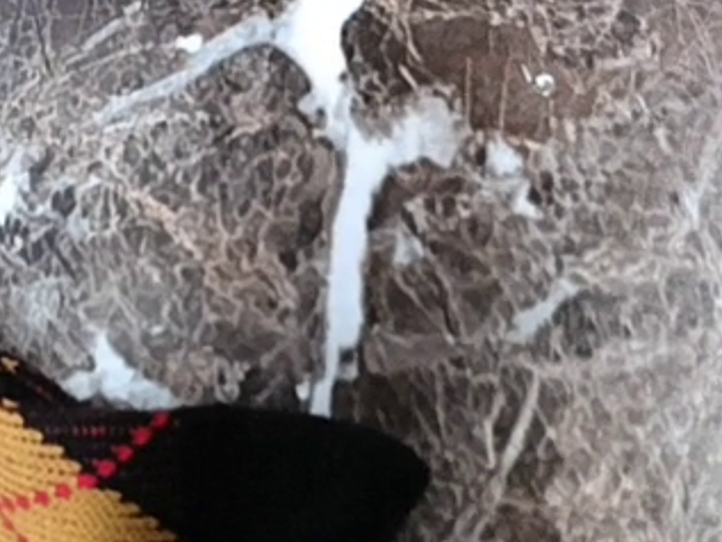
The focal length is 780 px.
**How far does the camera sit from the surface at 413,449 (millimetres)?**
105 mm

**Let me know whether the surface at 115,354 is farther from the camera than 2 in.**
Yes

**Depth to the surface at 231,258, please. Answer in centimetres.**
12.1 cm

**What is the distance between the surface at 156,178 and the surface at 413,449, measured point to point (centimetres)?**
6.2 cm

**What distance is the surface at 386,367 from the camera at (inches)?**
4.4 in

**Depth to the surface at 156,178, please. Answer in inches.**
5.0 in

